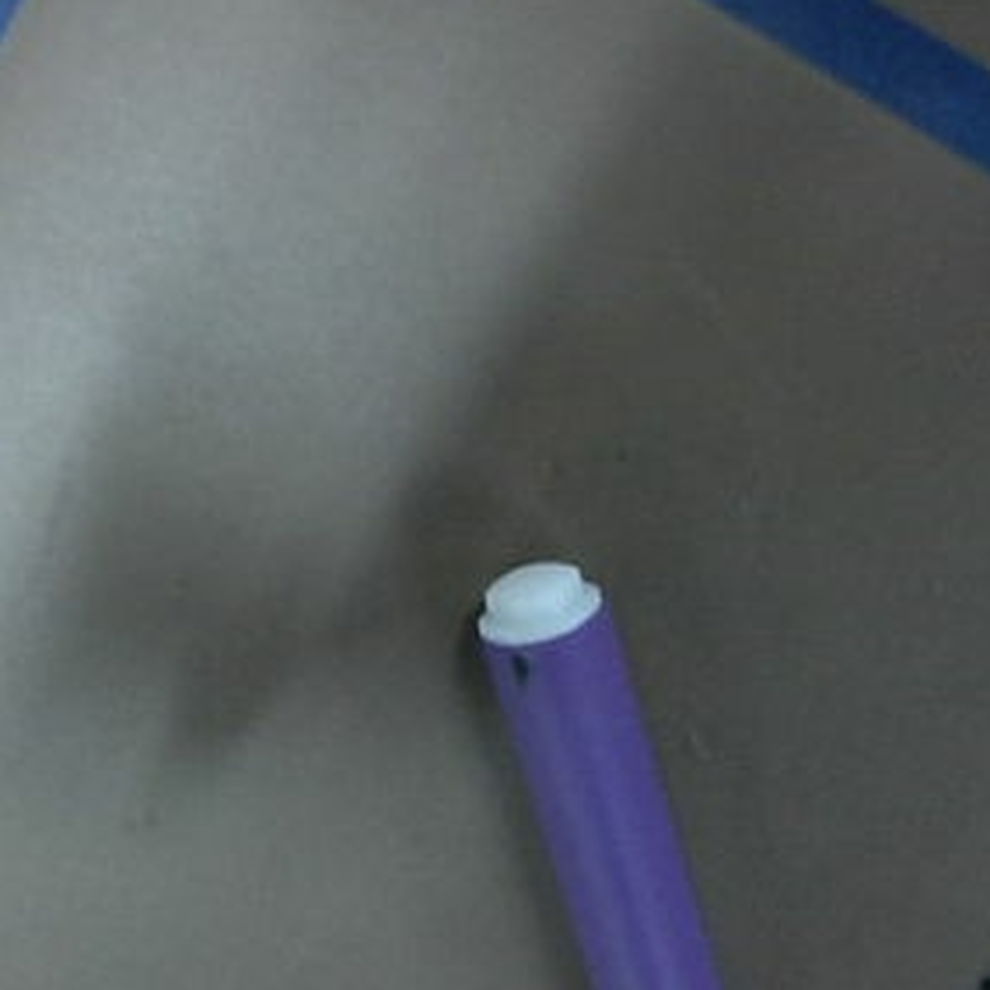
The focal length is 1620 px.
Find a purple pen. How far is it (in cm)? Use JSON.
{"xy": [547, 627], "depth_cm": 19.2}
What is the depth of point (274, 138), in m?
0.194
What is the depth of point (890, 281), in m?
0.195
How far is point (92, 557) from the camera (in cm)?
20.5
